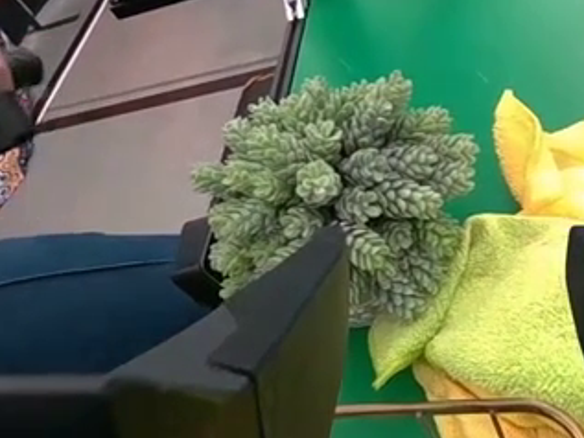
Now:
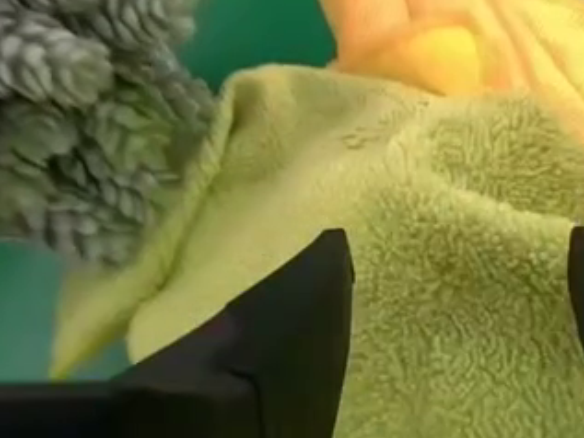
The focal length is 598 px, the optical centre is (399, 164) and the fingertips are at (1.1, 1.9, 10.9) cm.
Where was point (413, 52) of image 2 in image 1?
[571, 202]
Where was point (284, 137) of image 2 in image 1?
[499, 250]
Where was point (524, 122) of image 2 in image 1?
out of view
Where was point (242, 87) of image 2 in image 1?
[475, 223]
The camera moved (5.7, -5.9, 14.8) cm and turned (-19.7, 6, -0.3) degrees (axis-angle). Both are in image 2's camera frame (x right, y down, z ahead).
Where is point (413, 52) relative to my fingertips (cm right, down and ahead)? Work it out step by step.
In image 1: (571, 202)
Lens distortion: small
Without the rotation = (571, 202) rotated by (19.7, -6, 0.3) degrees = (510, -6)
Parallax in x = 510 - 413 = 97 px
Pixels from centre = 510 - 399 = 111 px
Depth = (focal length × move right - pixels from centre × move ahead) / parallax = (598 × 5.7 - 111 × 14.8) / 97 = (3408.6 - 1642.8) / 97 = 1765.8 / 97 = 18.2 cm
Right of the camera = (x - centre x) × depth / focal length = (413 - 399) × 18.2 / 598 = 0.4 cm
Down from the camera = (y - centre y) × depth / focal length = (52 - 164) × 18.2 / 598 = -3.4 cm
From the fingertips = (right, down, depth) - fingertips = (0.4, -3.4, 18.2) - (1.1, 1.9, 10.9) = (-0.7, -5.3, 7.3) cm
Would closing now pinch that exact spot? no
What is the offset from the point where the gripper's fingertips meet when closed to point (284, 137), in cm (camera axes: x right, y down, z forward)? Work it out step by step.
In image 1: (499, 250)
Lens distortion: small
Without the rotation = (499, 250) rotated by (19.7, -6, 0.3) degrees = (436, 43)
Parallax in x = 436 - 284 = 152 px
Pixels from centre = 436 - 399 = 37 px
Depth = (focal length × move right - pixels from centre × move ahead) / parallax = (598 × 5.7 - 37 × 14.8) / 152 = (3408.6 - 547.6) / 152 = 2861 / 152 = 18.8 cm
Right of the camera = (x - centre x) × depth / focal length = (284 - 399) × 18.8 / 598 = -3.6 cm
Down from the camera = (y - centre y) × depth / focal length = (137 - 164) × 18.8 / 598 = -0.8 cm
From the fingertips = (right, down, depth) - fingertips = (-3.6, -0.8, 18.8) - (1.1, 1.9, 10.9) = (-4.7, -2.7, 7.9) cm
Would closing now pinch that exact spot? no
